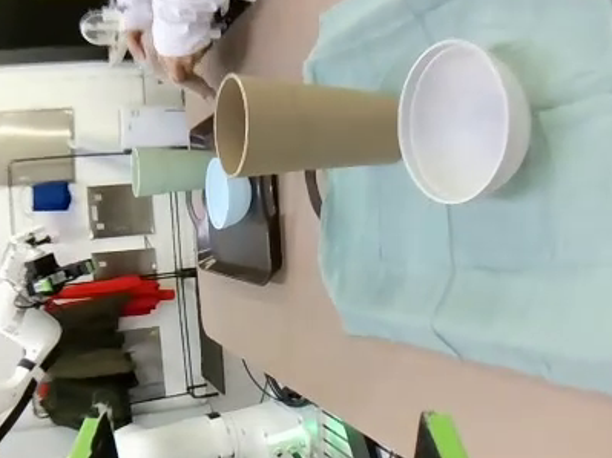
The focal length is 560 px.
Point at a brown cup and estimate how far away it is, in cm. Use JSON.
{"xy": [275, 127], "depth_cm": 42.4}
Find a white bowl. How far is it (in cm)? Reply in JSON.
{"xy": [467, 120], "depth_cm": 39.6}
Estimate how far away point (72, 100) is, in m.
3.92
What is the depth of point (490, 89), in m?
0.37
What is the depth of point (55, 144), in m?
3.92
